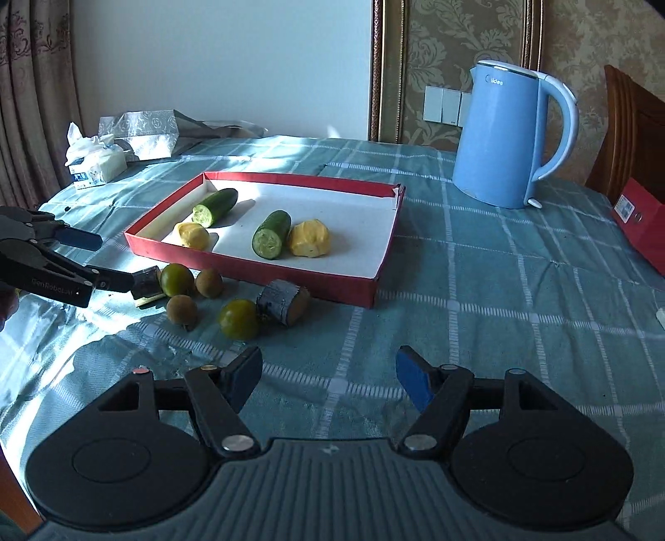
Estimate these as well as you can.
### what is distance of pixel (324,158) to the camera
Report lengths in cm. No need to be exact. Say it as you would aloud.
Fifty-eight centimetres.

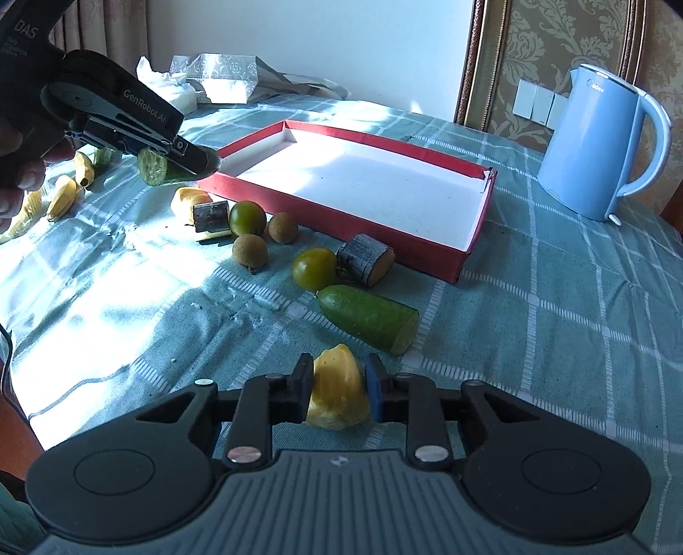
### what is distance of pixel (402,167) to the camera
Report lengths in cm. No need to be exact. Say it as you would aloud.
Forty centimetres.

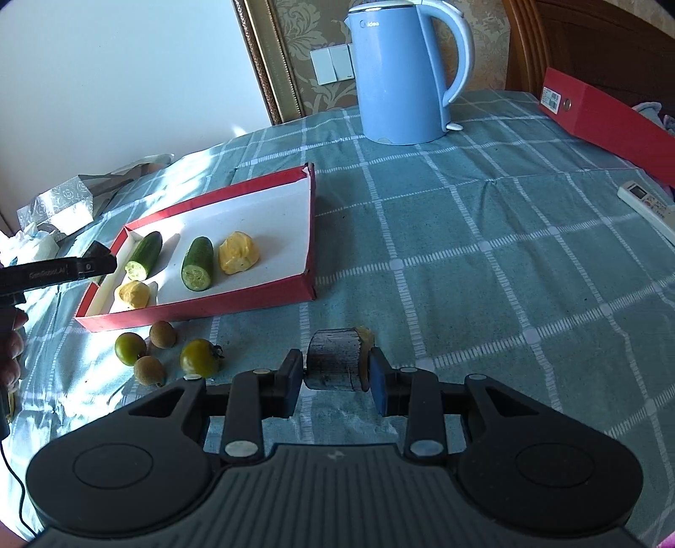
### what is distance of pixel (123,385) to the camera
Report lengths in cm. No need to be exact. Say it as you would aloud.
Twenty-six centimetres.

